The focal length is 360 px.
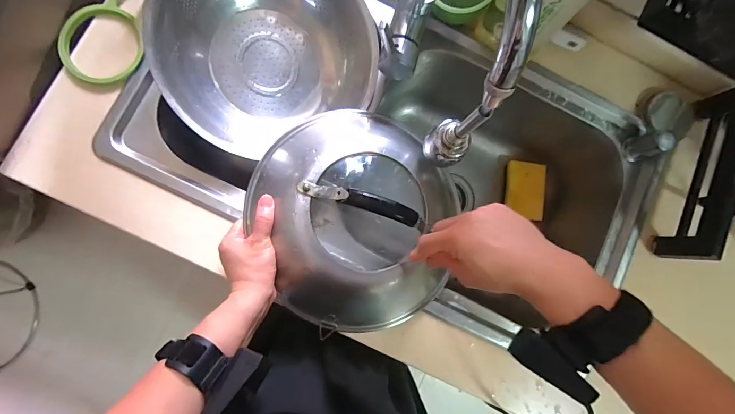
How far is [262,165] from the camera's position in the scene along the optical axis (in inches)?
18.57

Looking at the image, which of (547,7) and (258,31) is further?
(258,31)

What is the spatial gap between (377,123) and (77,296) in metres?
1.339

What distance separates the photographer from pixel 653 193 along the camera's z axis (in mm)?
551

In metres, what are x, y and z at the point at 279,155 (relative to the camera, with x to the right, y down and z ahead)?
(-0.126, -0.073, 0.508)

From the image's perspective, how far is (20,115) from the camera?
1.544 ft

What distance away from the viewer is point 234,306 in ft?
1.276

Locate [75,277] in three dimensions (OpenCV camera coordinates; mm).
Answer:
(-1014, 245, 1236)

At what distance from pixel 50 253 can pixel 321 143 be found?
118.2cm

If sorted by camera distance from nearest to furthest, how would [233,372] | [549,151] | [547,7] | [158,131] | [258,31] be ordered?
[233,372], [547,7], [158,131], [258,31], [549,151]

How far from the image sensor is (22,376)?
1216mm

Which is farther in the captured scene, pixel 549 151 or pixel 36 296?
pixel 36 296

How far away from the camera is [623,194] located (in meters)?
0.559

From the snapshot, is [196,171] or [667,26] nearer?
[667,26]

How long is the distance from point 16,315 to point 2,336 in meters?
0.078

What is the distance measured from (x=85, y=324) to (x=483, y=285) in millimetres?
1516

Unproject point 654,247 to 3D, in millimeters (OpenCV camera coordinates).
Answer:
(439, 63, 544)

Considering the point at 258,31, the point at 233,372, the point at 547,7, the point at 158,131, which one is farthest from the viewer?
the point at 258,31

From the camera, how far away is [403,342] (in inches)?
19.68

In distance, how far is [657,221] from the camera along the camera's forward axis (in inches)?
21.63

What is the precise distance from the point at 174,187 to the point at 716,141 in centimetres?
79.2

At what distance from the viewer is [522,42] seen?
258 millimetres

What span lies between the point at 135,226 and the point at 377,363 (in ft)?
1.253
